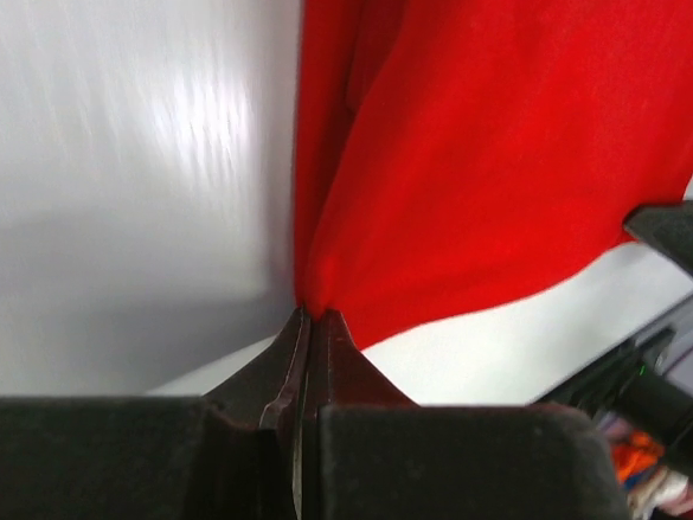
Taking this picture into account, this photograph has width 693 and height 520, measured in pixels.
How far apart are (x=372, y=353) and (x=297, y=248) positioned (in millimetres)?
72

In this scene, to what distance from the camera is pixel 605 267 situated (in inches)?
11.77

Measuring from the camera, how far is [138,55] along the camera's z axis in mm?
87

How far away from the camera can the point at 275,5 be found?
0.097m

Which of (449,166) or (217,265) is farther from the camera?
(449,166)

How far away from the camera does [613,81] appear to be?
182 millimetres

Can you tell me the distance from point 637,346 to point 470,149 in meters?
0.426

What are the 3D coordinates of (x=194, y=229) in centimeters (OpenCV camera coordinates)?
(-3.7, -0.7, 11.2)

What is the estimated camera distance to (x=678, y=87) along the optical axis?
21.4 cm

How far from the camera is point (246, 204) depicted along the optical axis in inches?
4.62

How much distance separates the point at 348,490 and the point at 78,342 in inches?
3.99

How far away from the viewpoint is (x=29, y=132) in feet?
0.271

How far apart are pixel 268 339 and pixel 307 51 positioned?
0.280ft

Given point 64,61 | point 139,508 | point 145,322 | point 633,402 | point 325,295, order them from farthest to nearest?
point 633,402
point 325,295
point 145,322
point 64,61
point 139,508

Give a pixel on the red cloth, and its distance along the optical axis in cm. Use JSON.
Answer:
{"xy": [477, 151], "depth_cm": 15.3}

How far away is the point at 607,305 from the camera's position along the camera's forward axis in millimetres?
344

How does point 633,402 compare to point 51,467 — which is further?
point 633,402

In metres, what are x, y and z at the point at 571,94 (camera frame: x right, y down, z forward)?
(0.082, -0.060, 0.169)
